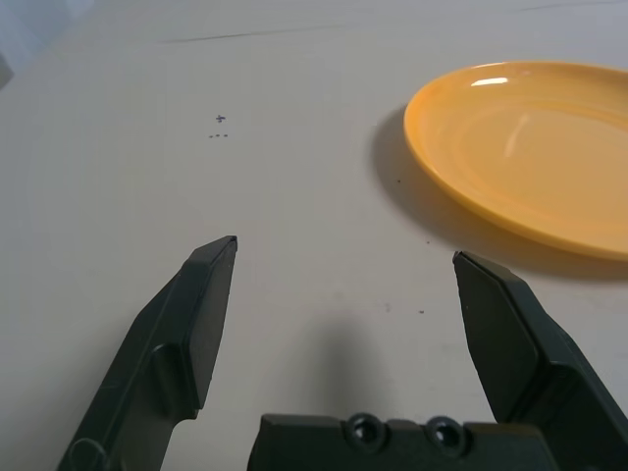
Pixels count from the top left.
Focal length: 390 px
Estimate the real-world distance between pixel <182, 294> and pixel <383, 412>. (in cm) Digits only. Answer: 9.5
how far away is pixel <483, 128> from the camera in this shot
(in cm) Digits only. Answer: 26.0
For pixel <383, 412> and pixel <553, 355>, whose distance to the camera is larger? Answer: pixel <383, 412>
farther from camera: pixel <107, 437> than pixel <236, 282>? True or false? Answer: false
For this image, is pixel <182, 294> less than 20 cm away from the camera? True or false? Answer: true
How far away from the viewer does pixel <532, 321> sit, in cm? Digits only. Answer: 8.6
